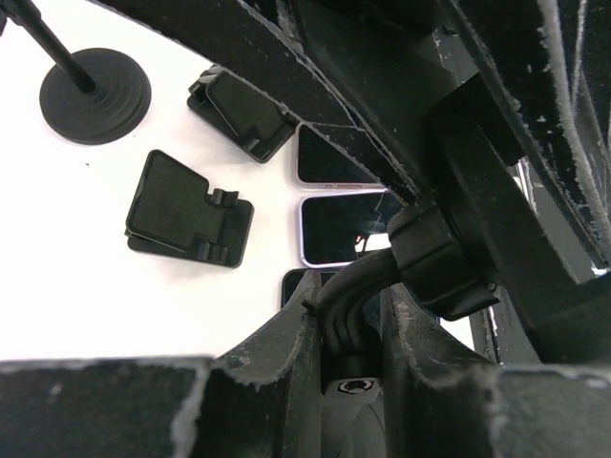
Question: How far do I shift left or right to line up with the phone stand at (186, 223)? (in cm)
Answer: Maybe 14.6 cm to the left.

Question: What distance along the pointing axis separates the jaws from the phone stand at (186, 223)? (in cm)
Answer: About 14.9 cm.

